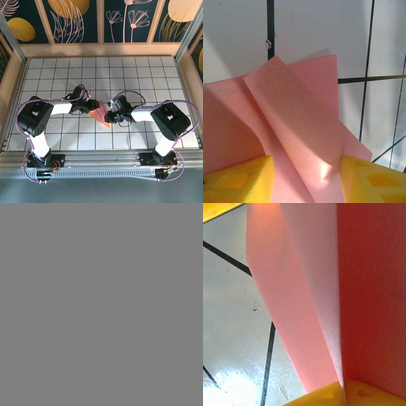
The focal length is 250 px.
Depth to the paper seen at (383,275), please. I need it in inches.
Roughly 3.0in
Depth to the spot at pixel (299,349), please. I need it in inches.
Roughly 4.5in
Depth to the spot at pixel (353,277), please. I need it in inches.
Roughly 3.3in
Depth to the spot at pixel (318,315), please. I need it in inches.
Roughly 4.0in
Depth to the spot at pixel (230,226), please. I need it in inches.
Roughly 5.9in
